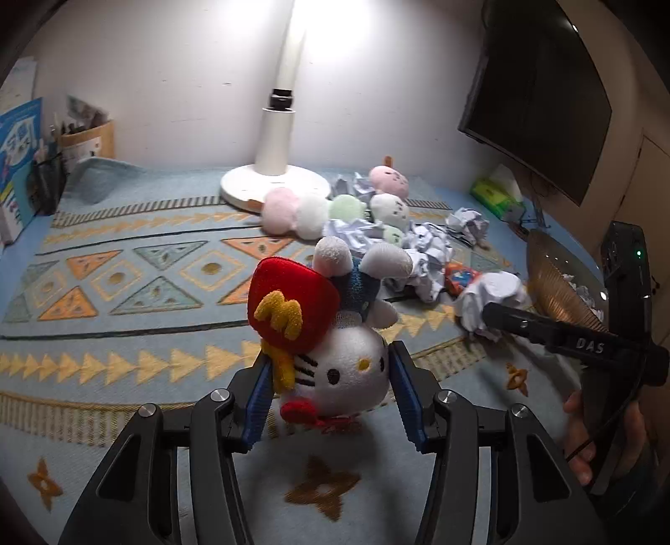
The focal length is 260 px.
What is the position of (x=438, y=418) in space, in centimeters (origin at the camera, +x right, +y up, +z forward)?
(3.4, -4.4, 6.8)

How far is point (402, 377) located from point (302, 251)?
0.619ft

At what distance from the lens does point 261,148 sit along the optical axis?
1.064 ft

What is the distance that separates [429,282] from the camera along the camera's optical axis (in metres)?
0.221

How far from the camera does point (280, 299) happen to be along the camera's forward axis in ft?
0.306

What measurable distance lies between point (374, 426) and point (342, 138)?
0.441 m

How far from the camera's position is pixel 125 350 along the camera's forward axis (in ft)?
0.445

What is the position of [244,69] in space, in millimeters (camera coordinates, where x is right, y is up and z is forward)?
(-133, 320, 278)

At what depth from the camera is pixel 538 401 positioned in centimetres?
16.8

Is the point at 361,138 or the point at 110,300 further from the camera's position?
the point at 361,138

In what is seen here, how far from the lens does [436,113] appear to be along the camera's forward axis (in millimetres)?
426

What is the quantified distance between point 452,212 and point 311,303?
449 millimetres

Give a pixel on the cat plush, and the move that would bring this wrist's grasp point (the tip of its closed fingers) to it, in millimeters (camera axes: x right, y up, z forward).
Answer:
[339, 369], offset (3, 1, -37)

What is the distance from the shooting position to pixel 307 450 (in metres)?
0.124

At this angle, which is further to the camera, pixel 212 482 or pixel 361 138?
pixel 361 138

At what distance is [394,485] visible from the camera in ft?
0.374

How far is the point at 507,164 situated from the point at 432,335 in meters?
0.682

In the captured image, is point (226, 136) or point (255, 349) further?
point (226, 136)
